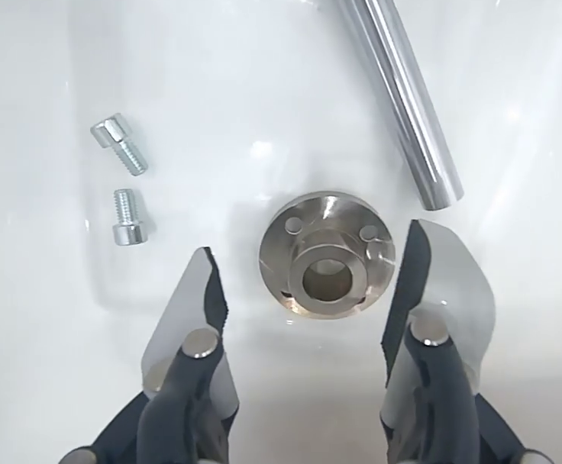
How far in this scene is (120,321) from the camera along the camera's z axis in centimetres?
18.9

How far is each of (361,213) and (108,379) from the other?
16.2 cm

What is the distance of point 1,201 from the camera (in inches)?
6.57

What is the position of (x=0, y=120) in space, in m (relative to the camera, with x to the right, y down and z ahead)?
(-0.111, -0.043, 0.152)

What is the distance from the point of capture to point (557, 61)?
11.9 centimetres

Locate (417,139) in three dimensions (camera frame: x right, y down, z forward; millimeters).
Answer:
(47, -32, 124)

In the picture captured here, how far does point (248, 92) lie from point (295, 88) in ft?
0.058

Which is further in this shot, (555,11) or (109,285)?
(109,285)

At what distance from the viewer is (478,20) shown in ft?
0.390

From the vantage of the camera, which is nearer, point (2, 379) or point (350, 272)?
point (350, 272)

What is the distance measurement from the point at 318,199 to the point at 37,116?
0.374ft

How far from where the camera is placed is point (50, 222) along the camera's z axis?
0.554 feet

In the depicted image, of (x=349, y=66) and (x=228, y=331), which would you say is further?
(x=228, y=331)

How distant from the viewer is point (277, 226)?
0.150 m

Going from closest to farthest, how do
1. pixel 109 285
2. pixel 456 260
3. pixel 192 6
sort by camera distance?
pixel 456 260
pixel 192 6
pixel 109 285

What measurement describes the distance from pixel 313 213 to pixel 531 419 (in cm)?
17.4

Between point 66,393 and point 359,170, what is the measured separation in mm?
198

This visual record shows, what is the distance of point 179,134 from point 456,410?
131 mm

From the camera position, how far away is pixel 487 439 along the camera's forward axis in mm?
67

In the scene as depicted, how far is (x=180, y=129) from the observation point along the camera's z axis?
0.482 feet

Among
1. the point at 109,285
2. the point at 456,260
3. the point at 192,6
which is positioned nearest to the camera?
the point at 456,260

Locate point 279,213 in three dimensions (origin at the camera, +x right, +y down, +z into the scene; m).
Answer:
(-0.001, -0.007, 0.149)

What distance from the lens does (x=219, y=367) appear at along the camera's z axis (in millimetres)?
84
